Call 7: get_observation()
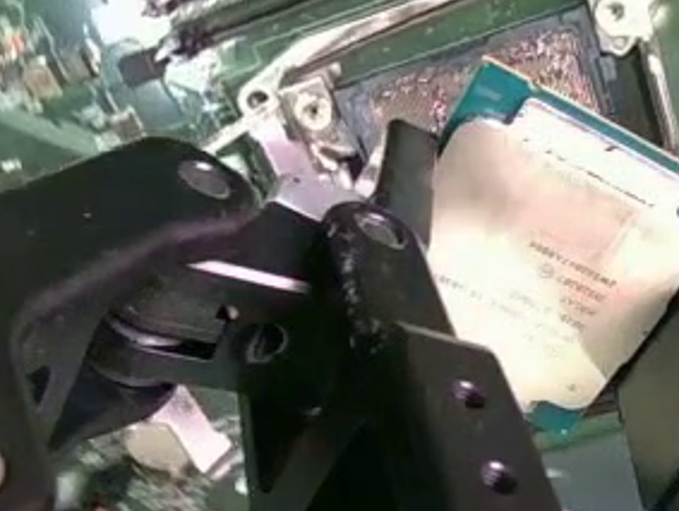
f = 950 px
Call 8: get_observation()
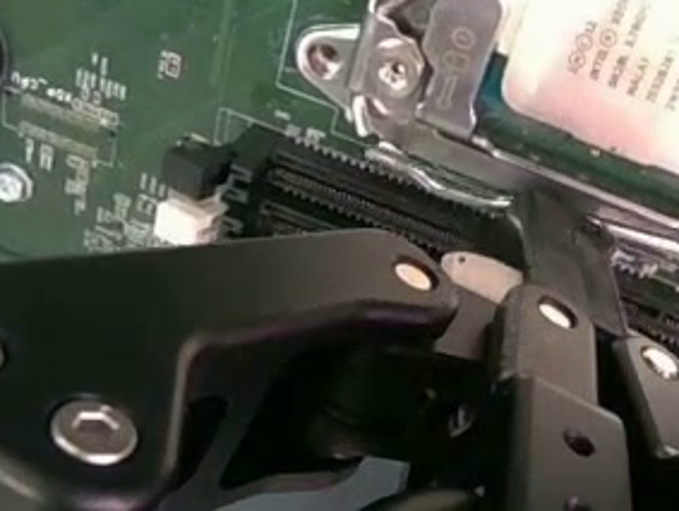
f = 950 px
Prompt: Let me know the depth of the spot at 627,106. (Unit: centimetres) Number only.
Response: 13.8

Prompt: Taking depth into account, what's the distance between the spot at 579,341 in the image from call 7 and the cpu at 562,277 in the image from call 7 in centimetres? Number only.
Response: 1.3

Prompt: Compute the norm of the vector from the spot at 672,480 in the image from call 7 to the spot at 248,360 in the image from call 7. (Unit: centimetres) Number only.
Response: 6.3

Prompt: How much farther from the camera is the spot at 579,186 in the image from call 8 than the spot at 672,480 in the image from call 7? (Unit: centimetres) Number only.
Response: 2.1

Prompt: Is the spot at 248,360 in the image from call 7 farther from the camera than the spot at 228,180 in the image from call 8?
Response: No

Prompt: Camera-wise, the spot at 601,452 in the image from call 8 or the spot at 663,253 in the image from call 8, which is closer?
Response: spot at 601,452 in the image from call 8

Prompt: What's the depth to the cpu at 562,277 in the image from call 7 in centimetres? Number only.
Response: 14.7

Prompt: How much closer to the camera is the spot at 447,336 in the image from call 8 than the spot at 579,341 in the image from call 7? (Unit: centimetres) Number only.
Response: 3.8

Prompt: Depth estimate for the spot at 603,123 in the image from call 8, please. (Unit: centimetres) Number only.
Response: 14.0

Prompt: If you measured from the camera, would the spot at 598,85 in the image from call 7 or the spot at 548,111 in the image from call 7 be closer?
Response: spot at 548,111 in the image from call 7

